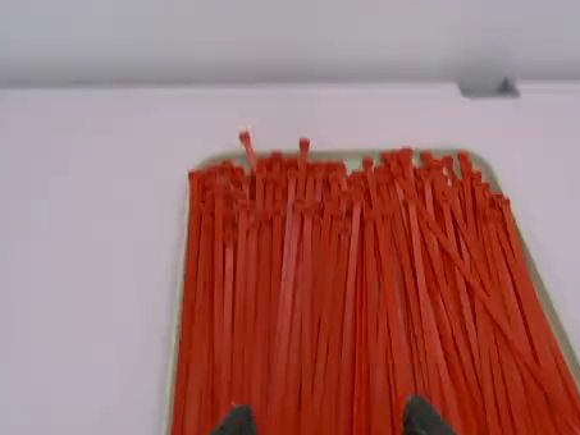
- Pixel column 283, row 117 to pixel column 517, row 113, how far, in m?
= 0.245
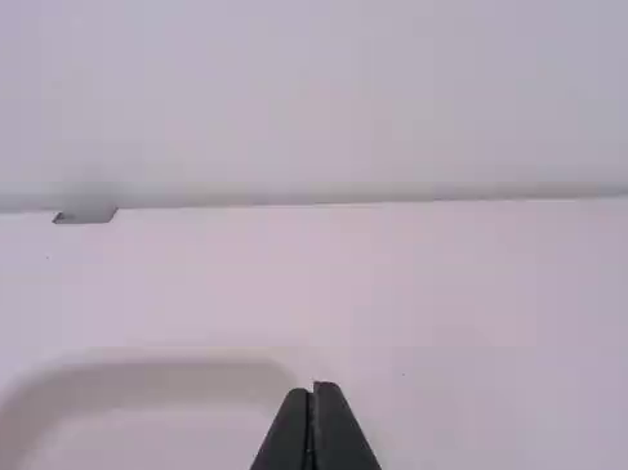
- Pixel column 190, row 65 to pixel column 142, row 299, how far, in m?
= 0.248
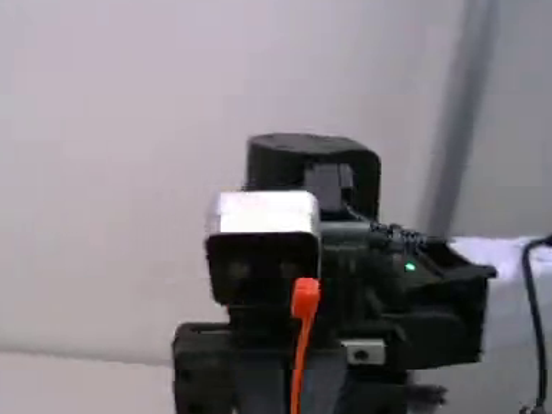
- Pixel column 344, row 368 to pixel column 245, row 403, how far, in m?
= 0.041
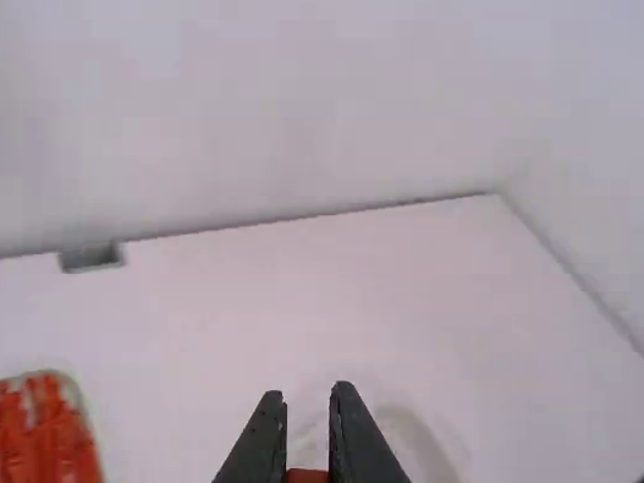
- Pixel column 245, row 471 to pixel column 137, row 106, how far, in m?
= 0.423
